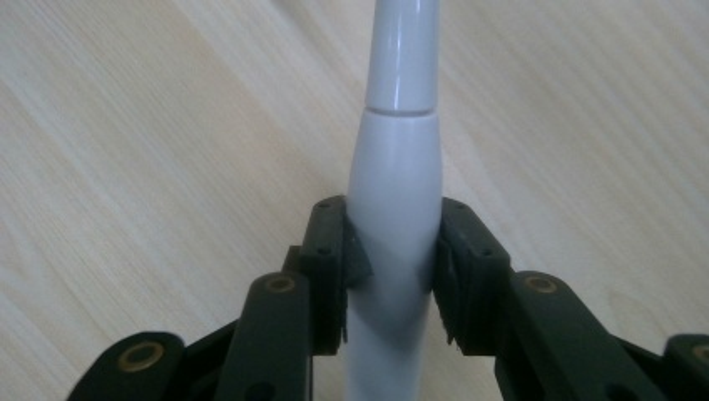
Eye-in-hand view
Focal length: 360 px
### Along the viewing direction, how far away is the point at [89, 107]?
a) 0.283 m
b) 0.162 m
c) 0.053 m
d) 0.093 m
b

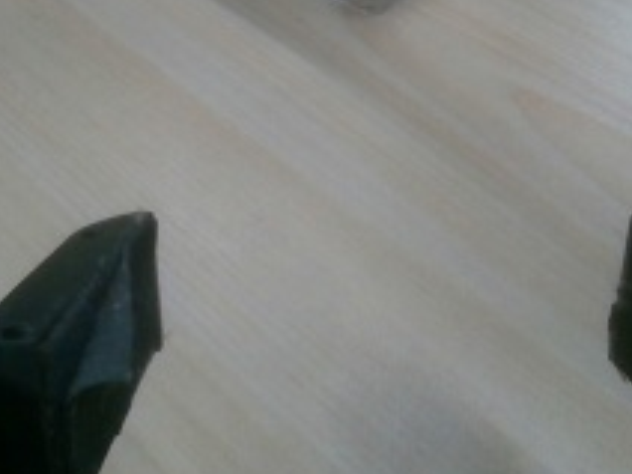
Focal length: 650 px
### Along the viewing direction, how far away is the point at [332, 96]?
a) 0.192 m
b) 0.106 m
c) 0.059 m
a

